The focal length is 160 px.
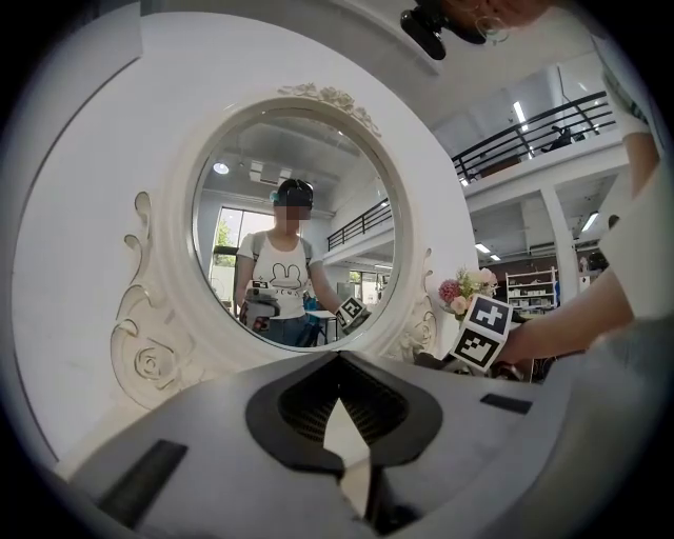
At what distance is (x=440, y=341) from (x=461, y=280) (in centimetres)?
20.2

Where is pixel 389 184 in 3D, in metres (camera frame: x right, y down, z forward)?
(0.149, -0.249, 0.424)

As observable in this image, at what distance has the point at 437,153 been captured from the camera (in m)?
0.74

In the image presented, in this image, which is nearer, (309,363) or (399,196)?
(309,363)

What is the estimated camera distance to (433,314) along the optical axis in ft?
1.29

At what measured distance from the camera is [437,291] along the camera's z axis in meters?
0.41

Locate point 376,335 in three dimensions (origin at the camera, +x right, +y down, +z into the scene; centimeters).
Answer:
(7.2, 12.6, 28.4)

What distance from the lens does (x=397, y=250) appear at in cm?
39.9

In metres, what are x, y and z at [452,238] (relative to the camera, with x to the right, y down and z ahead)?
(0.453, -0.123, 0.549)

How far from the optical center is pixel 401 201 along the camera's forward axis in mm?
407

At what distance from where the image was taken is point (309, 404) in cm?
6.8

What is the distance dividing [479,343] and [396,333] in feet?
0.54

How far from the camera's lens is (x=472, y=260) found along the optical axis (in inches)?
28.04

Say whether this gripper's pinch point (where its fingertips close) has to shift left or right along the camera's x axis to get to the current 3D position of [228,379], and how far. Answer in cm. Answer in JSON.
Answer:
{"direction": "left", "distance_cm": 6.0}

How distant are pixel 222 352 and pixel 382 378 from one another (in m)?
0.20

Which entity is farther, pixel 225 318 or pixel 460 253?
pixel 460 253

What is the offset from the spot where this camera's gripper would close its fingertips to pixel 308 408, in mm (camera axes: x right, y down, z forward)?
(-24, 21, -43)

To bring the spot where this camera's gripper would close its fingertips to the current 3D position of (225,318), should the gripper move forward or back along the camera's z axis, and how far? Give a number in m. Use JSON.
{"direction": "forward", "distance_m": 0.067}

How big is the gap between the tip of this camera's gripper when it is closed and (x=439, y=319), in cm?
42.5

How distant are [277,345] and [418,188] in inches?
22.27

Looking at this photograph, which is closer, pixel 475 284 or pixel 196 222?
pixel 196 222

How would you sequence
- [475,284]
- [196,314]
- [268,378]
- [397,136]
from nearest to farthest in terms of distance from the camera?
[268,378] < [196,314] < [475,284] < [397,136]

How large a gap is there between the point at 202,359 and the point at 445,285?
537mm

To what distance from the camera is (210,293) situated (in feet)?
0.58

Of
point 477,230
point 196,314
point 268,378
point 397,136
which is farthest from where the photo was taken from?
point 477,230

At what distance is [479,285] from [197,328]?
1.824ft

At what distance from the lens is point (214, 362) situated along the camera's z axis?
0.16 meters
